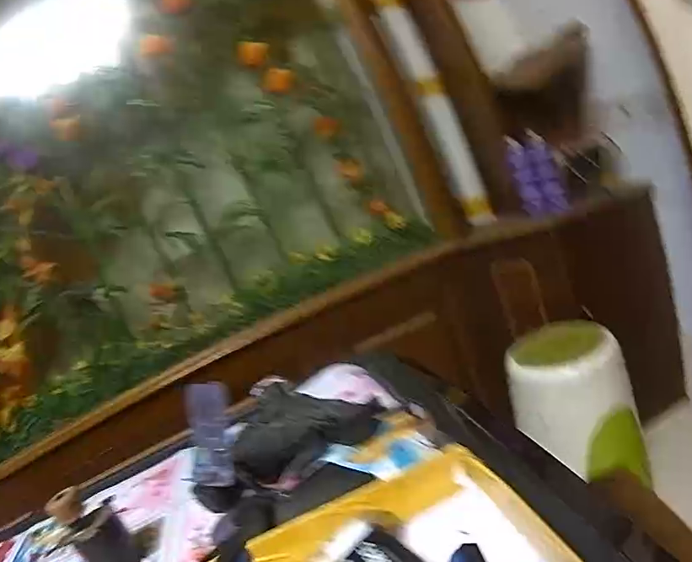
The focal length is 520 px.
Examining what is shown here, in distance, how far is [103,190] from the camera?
1.283 meters

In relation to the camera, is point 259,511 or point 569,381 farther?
point 569,381

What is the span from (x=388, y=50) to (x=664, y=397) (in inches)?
52.86

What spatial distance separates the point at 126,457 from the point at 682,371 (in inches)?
68.35

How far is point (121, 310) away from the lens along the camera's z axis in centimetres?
133.0

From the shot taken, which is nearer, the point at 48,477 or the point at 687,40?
the point at 687,40

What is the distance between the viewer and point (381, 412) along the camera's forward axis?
47.9 cm

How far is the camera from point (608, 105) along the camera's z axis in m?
1.380

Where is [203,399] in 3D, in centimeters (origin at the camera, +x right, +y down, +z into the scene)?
(-11.8, 9.4, 40.6)

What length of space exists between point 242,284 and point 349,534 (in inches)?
46.69

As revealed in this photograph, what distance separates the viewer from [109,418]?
48.43 inches

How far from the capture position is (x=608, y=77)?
1.329 m

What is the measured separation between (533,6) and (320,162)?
2.970 feet

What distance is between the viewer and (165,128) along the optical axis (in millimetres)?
1314

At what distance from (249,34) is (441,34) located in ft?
1.781

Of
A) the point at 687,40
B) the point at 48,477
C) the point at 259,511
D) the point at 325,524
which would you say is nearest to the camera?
the point at 325,524

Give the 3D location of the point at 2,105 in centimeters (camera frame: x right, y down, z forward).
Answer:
(-93.5, -56.6, 117.6)

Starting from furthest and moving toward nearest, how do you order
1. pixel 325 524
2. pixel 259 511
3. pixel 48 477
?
pixel 48 477
pixel 259 511
pixel 325 524

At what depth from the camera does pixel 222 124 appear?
1.359 meters

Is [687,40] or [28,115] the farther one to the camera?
[28,115]

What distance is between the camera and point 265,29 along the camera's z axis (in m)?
1.350

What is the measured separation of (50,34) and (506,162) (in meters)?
1.338

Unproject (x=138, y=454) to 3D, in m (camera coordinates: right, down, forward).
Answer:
(-0.560, 0.440, 1.250)
